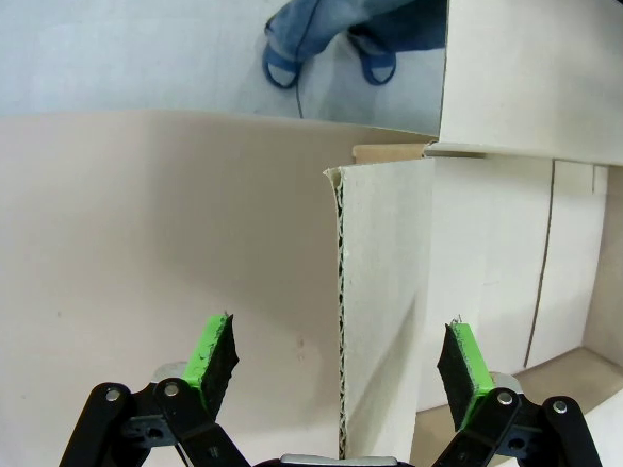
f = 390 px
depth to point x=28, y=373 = 241 millimetres
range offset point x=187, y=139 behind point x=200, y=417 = 165 millimetres
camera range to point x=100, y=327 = 254 millimetres
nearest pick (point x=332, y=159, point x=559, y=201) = point x=332, y=159
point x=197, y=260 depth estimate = 267 millimetres
